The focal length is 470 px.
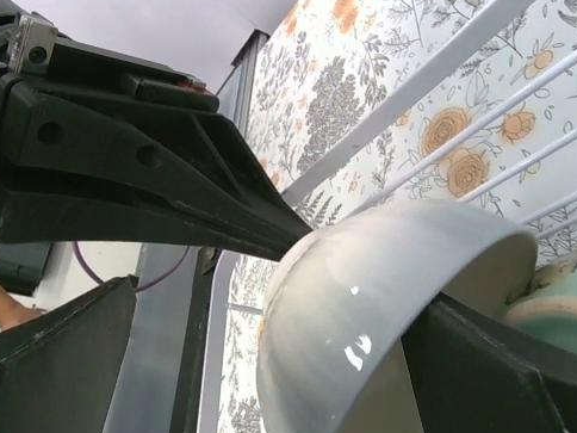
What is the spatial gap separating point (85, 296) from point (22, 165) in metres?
0.051

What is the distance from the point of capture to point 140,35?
79.8 centimetres

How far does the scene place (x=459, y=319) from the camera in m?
0.106

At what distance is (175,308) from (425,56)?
52.6 centimetres

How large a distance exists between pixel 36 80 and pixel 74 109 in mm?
16

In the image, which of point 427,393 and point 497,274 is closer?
point 427,393

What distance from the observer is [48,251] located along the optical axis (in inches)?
89.43

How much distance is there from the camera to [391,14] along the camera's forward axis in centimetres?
42.4

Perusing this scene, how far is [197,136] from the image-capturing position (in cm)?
19.5

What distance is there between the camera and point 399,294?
11.8 cm

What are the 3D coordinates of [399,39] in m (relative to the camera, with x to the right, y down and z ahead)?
(0.093, -0.148, 0.399)

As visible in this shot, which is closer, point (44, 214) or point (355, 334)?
point (355, 334)

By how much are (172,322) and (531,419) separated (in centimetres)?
68.3

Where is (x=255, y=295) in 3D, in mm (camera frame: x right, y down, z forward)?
(-35, 82, 487)

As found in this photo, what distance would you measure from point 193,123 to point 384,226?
0.098 m

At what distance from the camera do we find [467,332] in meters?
0.098

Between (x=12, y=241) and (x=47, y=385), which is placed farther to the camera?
(x=12, y=241)

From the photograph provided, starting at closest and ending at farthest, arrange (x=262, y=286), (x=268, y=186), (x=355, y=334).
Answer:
(x=355, y=334)
(x=268, y=186)
(x=262, y=286)

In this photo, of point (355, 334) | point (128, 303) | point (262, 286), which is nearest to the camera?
point (355, 334)

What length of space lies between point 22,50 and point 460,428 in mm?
159

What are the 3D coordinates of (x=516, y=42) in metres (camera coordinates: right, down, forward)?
(0.136, -0.104, 0.286)

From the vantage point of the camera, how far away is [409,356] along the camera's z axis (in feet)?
0.449

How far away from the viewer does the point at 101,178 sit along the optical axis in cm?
16.6
